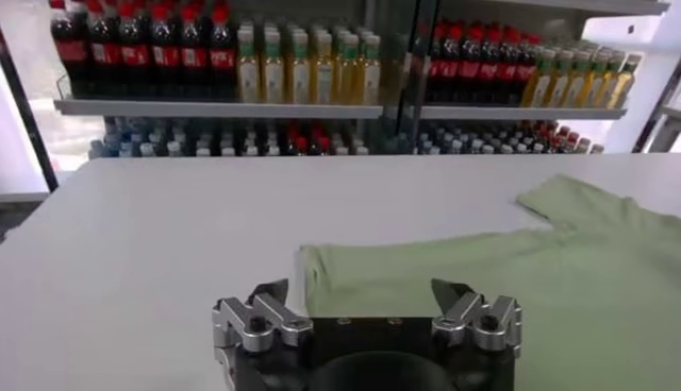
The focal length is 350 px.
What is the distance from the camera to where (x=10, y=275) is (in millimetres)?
310

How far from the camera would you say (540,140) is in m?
1.378

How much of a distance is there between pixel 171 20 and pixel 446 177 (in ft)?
2.710

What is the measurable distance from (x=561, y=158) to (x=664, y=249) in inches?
10.48

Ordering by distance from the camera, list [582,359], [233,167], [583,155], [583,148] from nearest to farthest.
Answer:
[582,359]
[233,167]
[583,155]
[583,148]

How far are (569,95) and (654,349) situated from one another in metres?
1.214

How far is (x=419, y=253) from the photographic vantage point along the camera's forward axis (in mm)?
387

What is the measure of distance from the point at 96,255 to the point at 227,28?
79.7cm

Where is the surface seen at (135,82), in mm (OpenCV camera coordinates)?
(-555, -321, 942)

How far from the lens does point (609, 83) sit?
1264mm

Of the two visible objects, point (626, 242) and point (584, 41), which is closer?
point (626, 242)

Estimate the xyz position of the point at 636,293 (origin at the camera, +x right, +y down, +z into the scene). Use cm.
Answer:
(30.7, 9.6, 36.0)

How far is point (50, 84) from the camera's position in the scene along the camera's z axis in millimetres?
1324

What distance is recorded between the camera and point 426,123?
1.390 m

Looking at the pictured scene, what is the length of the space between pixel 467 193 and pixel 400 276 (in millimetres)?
218

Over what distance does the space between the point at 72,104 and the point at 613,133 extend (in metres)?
2.464

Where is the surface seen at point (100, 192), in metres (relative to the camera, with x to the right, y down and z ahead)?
(-0.298, -0.010, 0.432)

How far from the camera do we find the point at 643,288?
1.207 feet

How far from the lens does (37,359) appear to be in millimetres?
249

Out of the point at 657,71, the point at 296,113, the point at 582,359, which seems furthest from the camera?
the point at 657,71

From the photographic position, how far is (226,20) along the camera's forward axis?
948 mm

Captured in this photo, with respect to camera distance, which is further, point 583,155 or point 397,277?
point 583,155

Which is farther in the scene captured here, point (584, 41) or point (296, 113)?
point (584, 41)
